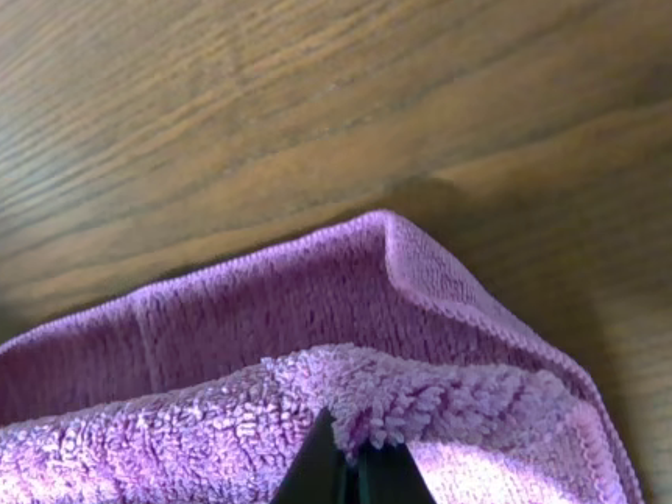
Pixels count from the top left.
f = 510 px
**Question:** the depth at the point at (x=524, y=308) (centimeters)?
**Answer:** 14.9

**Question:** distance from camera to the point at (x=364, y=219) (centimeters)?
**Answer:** 16.7

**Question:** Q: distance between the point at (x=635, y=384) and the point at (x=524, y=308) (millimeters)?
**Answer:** 35

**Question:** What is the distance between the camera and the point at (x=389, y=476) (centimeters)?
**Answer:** 6.5

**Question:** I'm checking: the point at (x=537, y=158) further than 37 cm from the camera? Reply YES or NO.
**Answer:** NO.

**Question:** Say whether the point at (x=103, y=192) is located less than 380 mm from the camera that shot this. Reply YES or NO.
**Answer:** YES.

